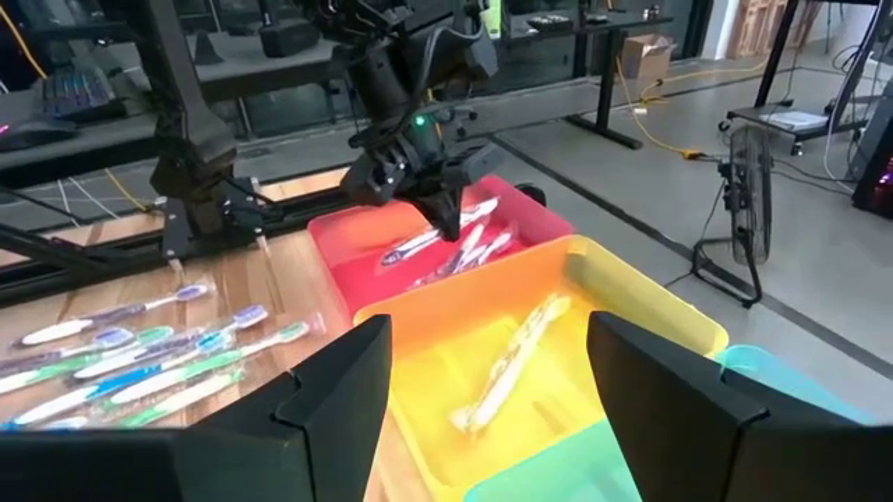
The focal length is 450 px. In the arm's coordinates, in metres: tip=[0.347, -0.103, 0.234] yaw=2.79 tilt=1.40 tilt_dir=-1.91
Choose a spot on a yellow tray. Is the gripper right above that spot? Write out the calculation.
Yellow tray: at (456, 318)
Where the gripper would land: below the picture
Error right in the picture ≈ -0.026 m
Error up in the picture ≈ 0.263 m
Picture right, in the arm's axes = (cos(yaw), sin(yaw)) = (cos(2.79), sin(2.79)) = (-0.939, 0.344)
Picture up, in the arm's axes = (-sin(yaw), cos(yaw)) = (-0.344, -0.939)
Move = error right · picture right + error up · picture up = -0.026 · (-0.939, 0.344) + 0.263 · (-0.344, -0.939) = (-0.066, -0.256) m
Goal = tip + move = (0.347, -0.103) + (-0.066, -0.256) = (0.281, -0.359) m
Length of the move = √((-0.066)² + (-0.256)²) = 0.264 m
Lined up (within 0.02 m)? 0.264 ≥ 0.02, so no
